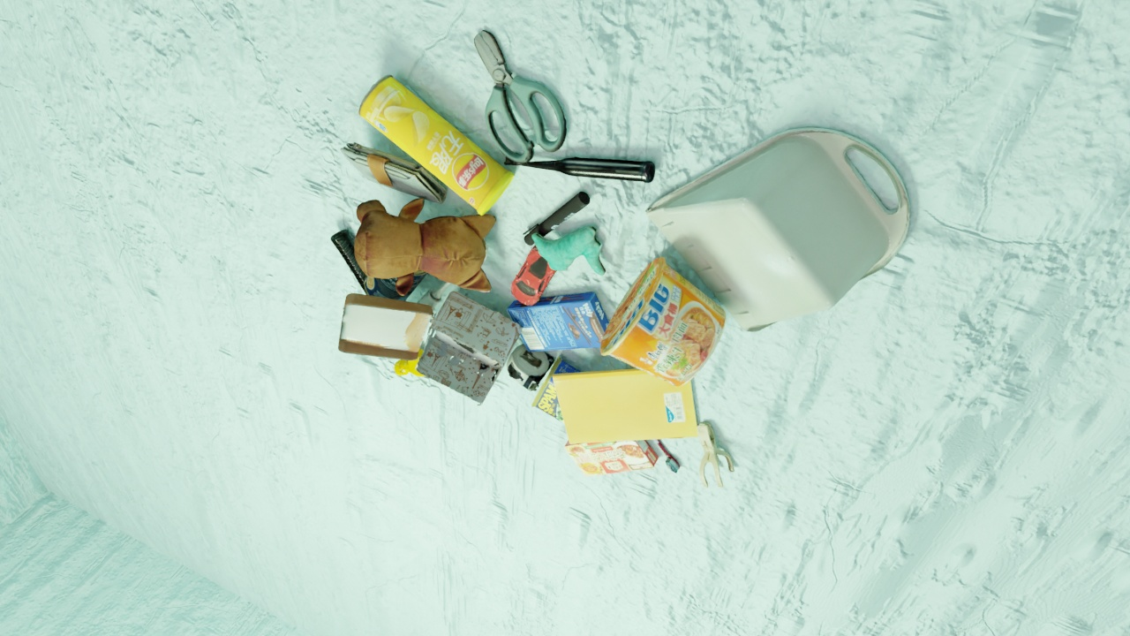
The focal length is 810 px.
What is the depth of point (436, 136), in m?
1.050
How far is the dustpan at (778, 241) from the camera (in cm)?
96.3
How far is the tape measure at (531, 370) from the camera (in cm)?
129.0
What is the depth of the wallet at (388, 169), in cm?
115.2
